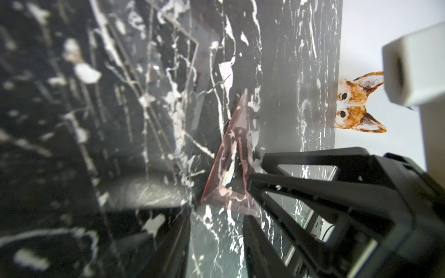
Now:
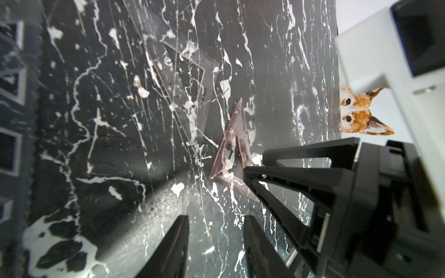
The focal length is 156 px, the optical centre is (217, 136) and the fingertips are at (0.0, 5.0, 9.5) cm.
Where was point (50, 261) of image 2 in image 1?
out of view
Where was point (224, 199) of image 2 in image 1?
[219, 223]
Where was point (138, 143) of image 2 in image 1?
[79, 165]
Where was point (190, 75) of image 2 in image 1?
[175, 50]
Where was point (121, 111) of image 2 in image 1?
[38, 108]
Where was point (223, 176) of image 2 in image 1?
[219, 195]
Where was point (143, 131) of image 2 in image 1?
[90, 142]
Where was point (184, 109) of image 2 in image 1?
[165, 104]
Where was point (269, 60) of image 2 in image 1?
[279, 41]
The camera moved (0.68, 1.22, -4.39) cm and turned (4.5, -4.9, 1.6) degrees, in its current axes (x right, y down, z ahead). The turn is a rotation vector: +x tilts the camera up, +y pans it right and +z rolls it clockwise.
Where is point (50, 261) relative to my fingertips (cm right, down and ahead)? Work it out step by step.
Match in image 1: out of view, so can't triangulate
Estimated depth: about 8.2 cm
Right of the camera: about -8.9 cm
Down from the camera: about 6.2 cm
Offset = (right, down, depth) - fingertips = (-8.9, 6.2, 8.2) - (0.0, 5.0, 9.5) = (-8.9, 1.2, -1.3) cm
Would the fingertips close on that exact spot? no
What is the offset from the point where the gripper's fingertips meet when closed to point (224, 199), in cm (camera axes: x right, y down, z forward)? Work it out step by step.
Match in image 1: (219, 223)
Lens distortion: small
Without the rotation = (219, 223) rotated by (-4.5, 4.9, -1.6) degrees = (236, 240)
Disparity in y = 240 - 199 = 41 px
Pixels from centre = 240 - 136 = 104 px
Depth = (focal length * move down - pixels from centre * move ahead) / disparity = (156 * 1.22 - 104 * (-4.39)) / 41 = (190.32 - (-456.56)) / 41 = 646.88 / 41 = 15.8 cm
Right of the camera: about 0.7 cm
Down from the camera: about 6.1 cm
Offset = (right, down, depth) - fingertips = (0.7, 6.1, 15.8) - (0.0, 5.0, 9.5) = (0.7, 1.1, 6.3) cm
Would the fingertips close on that exact spot? no
